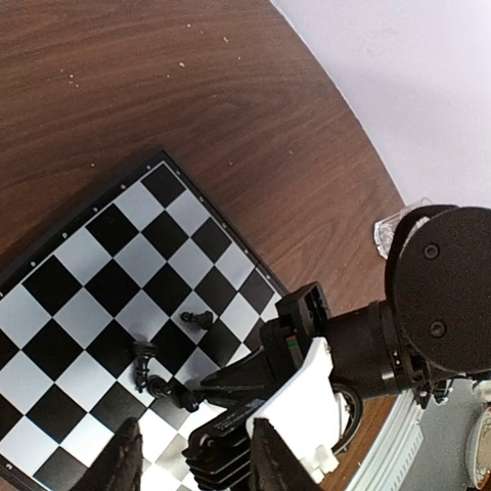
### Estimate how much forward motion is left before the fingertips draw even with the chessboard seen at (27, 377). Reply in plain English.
Along the gripper's pointing direction, the chessboard lies ahead of the fingertips by 3.4 in.

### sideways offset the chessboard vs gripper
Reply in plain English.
Seen from the wrist camera, the chessboard is offset from the fingertips by 4.4 in to the left.

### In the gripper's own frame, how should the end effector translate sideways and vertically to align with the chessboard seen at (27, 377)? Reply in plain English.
To line the gripper up with the chessboard seen at (27, 377) in its own frame, it should move 4.4 in to the left and 2.7 in down.

